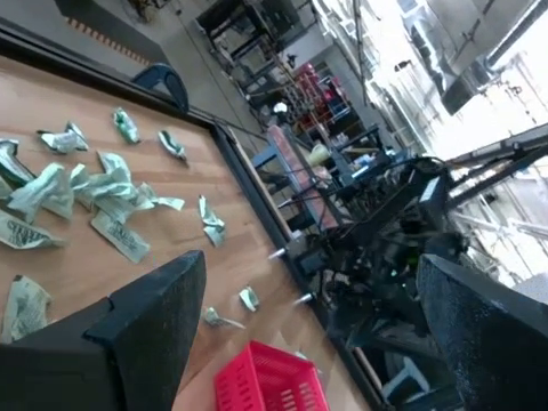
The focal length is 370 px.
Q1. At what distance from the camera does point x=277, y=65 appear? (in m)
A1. About 4.61 m.

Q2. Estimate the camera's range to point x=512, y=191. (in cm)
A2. It's about 417 cm away.

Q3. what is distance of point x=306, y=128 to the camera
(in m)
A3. It's roughly 4.46 m from the lens.

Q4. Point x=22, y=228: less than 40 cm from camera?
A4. yes

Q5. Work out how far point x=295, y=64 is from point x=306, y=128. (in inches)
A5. ~33 in

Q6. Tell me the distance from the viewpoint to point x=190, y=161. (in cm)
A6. It's roughly 64 cm from the lens.

